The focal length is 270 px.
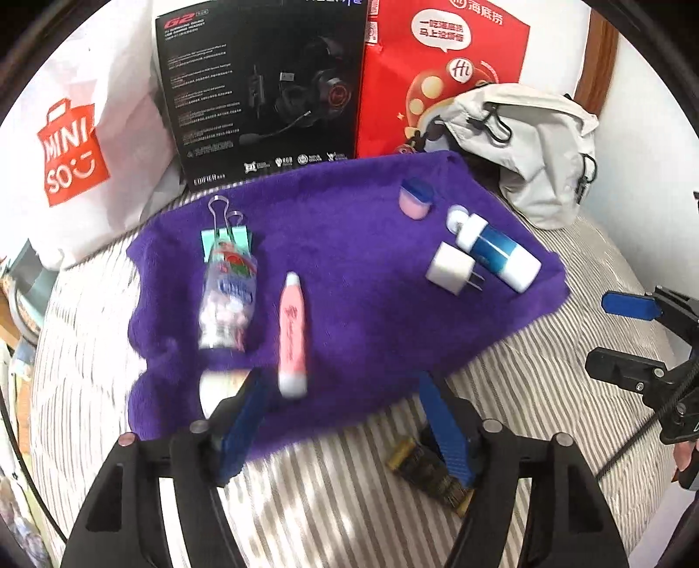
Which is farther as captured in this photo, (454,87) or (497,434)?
(454,87)

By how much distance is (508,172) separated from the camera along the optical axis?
0.256 meters

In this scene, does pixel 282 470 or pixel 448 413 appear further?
pixel 282 470

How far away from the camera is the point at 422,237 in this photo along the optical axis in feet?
0.772

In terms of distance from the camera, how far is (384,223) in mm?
242

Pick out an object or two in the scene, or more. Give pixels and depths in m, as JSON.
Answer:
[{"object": "striped bedcover", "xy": [546, 393], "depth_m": 0.160}]

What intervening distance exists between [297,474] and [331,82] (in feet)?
1.114

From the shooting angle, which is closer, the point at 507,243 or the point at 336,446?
the point at 336,446

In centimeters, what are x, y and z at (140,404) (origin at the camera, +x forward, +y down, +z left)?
(10.7, 5.5, 11.1)

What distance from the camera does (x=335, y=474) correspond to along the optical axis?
0.437 ft

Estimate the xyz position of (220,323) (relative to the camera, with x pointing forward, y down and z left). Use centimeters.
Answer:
(14.7, 1.2, 7.5)

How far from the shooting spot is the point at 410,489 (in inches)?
5.05

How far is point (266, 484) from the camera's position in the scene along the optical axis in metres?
0.127

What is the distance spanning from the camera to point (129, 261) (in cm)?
21.2

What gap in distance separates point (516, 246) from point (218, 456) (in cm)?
24.2

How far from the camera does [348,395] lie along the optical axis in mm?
126

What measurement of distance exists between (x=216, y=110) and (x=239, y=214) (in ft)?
0.404

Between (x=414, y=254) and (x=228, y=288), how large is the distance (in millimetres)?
151
